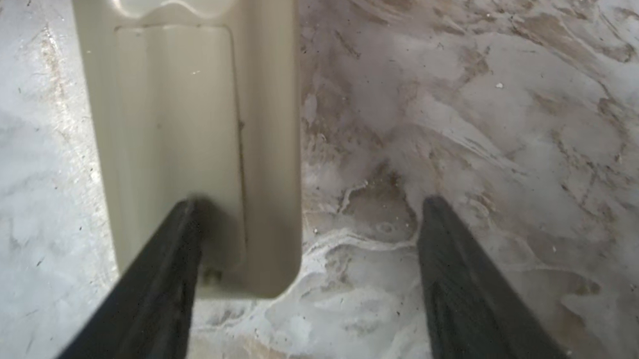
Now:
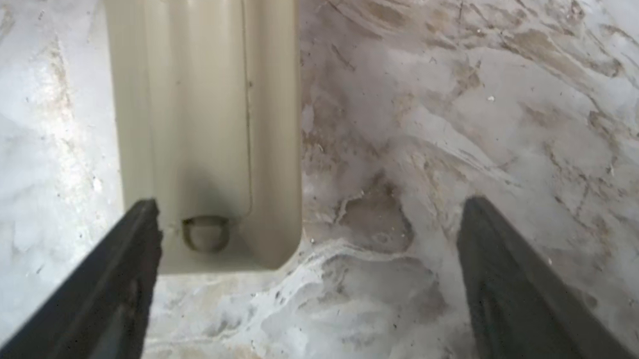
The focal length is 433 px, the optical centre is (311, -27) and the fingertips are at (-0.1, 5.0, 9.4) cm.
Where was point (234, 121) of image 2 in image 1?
[225, 166]
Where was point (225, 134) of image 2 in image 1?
[214, 180]
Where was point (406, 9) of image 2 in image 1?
out of view
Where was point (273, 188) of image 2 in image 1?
[271, 222]
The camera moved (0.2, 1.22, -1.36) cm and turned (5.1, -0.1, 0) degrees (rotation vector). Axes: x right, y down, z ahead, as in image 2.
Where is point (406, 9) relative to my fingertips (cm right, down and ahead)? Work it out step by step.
Match in image 1: out of view, so can't triangulate
Estimated depth ≈ 25.8 cm
Right of the camera ≈ 5.7 cm
Down from the camera ≈ 2.0 cm
From the fingertips = (right, down, depth) − fingertips = (5.7, 2.0, 25.8) − (-0.1, 5.0, 9.4) = (5.8, -3.0, 16.4) cm
Would closing now pinch that exact spot? no
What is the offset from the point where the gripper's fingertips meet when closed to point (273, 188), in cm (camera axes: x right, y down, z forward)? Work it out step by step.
Match in image 1: (271, 222)
Lens distortion: small
Corrected for the turn = (271, 222) rotated by (-5.1, 0.1, 0) degrees = (269, 276)
Shift in y = 276 − 188 = 88 px
Pixels from centre = 276 − (-27) = 303 px
Depth = (focal length × move down − pixels from centre × move ahead) ÷ shift = (433 × 1.22 − 303 × (-1.36)) ÷ 88 = (528.26 − (-412.08)) ÷ 88 = 940.34 ÷ 88 = 10.7 cm
Right of the camera ≈ -0.9 cm
Down from the camera ≈ 5.0 cm
From the fingertips = (right, down, depth) − fingertips = (-0.9, 5.0, 10.7) − (-0.1, 5.0, 9.4) = (-0.8, 0.0, 1.3) cm
Would closing now pinch that exact spot? maybe
